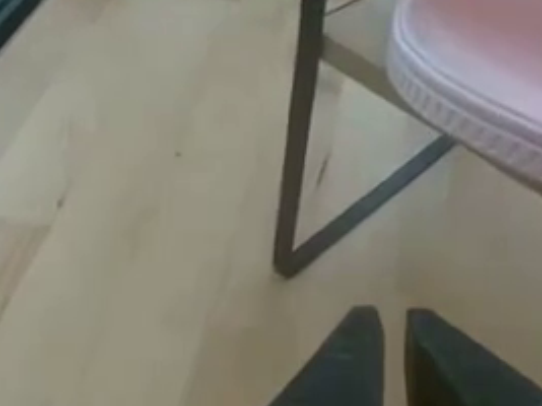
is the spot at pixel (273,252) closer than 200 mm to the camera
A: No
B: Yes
A
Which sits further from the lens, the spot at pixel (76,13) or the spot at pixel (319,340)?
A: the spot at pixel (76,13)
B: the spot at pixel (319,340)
A
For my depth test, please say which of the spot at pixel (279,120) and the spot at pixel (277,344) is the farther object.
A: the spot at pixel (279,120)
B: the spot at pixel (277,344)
A
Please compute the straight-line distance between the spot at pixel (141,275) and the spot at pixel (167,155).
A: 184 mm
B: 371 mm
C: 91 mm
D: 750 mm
C
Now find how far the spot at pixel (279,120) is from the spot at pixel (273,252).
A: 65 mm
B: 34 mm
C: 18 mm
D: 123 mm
D
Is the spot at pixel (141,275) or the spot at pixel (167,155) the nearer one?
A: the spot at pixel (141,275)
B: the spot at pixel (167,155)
A
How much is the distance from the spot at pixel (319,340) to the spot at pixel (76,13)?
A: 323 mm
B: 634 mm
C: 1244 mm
A
